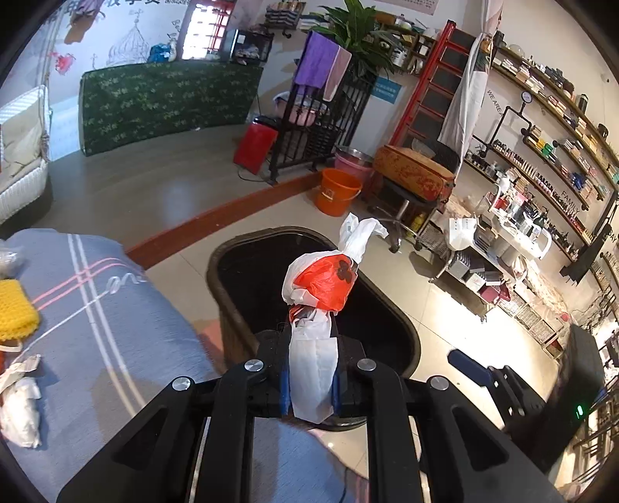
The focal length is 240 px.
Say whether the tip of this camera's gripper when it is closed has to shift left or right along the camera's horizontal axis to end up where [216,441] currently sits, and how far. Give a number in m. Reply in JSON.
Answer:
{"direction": "left", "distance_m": 0.022}

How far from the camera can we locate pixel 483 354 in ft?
3.55

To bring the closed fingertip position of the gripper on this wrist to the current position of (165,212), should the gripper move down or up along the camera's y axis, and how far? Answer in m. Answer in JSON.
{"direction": "up", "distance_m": 0.265}

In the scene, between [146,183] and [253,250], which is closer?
[253,250]

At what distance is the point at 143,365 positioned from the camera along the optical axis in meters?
0.14

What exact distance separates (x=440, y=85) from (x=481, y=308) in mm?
1655

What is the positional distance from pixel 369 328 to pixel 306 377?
293 millimetres

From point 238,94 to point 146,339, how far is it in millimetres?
2625

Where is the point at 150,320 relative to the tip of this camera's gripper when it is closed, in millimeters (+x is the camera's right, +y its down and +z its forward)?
(-140, 18, 38)

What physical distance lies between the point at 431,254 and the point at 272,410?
1864 mm

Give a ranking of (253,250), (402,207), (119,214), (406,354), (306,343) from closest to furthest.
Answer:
(306,343)
(406,354)
(253,250)
(119,214)
(402,207)

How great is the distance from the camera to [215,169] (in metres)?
1.37

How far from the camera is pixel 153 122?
1431 millimetres

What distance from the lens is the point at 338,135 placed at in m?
1.79

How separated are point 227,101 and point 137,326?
253.1 centimetres

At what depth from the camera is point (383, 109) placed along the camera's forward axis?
1658 millimetres

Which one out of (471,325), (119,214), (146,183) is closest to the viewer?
(119,214)

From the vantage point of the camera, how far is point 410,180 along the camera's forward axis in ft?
4.14

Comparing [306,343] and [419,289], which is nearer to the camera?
[306,343]

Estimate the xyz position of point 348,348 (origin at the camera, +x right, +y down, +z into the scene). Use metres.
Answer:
(0.015, 0.035, 0.089)

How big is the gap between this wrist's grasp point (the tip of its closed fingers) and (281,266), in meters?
0.29

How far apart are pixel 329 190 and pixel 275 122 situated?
58.2cm

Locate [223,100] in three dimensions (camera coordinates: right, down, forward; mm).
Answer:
(-884, -1593, 1871)

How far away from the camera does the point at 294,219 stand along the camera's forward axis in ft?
4.74

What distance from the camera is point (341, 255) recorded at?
0.12m

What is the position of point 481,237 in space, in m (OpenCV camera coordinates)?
(1.009, -0.134, 1.144)
